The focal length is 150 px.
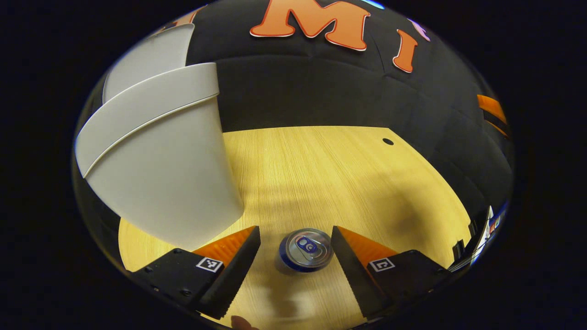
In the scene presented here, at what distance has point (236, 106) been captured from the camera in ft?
1.293

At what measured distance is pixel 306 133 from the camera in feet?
1.591

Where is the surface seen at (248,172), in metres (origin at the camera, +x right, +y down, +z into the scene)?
(-0.109, 0.010, 0.341)

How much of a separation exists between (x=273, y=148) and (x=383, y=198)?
33.0 cm

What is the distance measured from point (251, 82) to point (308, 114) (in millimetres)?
229

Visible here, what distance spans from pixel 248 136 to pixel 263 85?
7.68 inches

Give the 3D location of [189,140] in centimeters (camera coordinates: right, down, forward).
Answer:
(-10.5, -3.2, 11.8)

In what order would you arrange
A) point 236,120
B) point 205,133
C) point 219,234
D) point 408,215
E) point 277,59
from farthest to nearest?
point 236,120
point 277,59
point 408,215
point 219,234
point 205,133

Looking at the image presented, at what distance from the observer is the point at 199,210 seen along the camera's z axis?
168 millimetres

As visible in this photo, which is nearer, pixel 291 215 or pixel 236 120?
pixel 291 215

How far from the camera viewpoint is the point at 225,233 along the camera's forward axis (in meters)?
0.225

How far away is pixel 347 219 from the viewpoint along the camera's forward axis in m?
0.254

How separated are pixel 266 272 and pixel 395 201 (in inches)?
12.74

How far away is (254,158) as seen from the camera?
0.377m

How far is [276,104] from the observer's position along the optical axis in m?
0.422

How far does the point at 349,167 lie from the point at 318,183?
108 millimetres

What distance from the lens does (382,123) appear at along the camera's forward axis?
558 millimetres

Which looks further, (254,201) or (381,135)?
(381,135)

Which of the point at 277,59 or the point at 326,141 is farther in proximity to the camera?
the point at 326,141

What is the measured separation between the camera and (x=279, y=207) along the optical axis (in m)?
0.273

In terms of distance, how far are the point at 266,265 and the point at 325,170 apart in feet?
0.890

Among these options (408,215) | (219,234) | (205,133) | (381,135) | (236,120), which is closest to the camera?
(205,133)

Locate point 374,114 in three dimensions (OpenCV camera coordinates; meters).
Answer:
(0.341, -0.260, 0.514)
